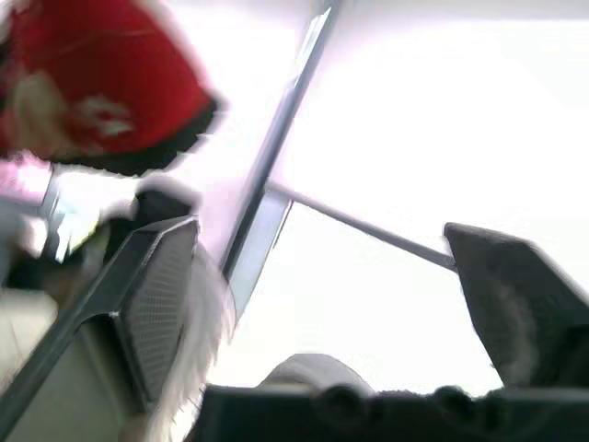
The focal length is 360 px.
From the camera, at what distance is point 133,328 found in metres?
0.064

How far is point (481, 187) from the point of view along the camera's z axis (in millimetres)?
874

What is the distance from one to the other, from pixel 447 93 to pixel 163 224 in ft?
3.378

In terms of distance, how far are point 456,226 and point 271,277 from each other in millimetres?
1169

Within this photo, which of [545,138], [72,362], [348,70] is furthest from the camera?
[348,70]

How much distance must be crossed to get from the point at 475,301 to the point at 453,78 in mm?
1022

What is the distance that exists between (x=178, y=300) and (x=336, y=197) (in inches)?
41.15

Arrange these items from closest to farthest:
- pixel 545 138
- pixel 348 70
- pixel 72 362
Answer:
pixel 72 362
pixel 545 138
pixel 348 70

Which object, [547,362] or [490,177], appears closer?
[547,362]

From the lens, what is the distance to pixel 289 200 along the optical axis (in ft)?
4.013

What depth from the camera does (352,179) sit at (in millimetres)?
1089

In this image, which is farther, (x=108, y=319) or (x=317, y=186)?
(x=317, y=186)

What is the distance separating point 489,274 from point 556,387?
0.087 feet

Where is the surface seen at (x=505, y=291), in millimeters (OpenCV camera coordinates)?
(45, 16, 75)

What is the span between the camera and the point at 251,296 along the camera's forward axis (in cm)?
126.2

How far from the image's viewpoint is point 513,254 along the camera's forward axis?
75 millimetres

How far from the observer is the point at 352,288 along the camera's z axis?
1103 millimetres

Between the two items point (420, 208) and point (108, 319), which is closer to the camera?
point (108, 319)

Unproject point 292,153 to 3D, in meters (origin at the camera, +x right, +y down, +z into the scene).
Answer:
(-0.004, -0.216, 1.199)

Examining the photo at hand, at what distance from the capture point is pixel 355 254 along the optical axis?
1099 millimetres

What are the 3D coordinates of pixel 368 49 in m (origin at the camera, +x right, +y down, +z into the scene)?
(0.232, -0.518, 1.096)

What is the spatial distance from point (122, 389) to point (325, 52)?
1.240 m

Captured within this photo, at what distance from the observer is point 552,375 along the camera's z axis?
0.062 metres
